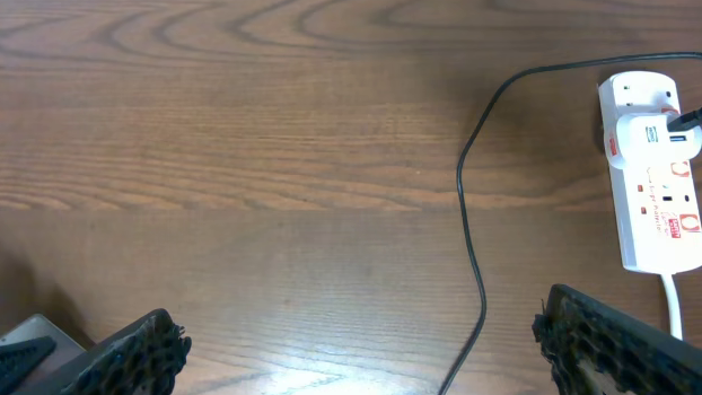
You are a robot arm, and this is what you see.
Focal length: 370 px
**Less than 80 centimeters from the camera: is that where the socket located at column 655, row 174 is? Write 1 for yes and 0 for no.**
1

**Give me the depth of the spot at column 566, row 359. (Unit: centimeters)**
Close to 8.5 centimeters.

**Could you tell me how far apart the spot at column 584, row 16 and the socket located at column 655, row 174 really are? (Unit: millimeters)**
Around 204 millimeters, point to point.

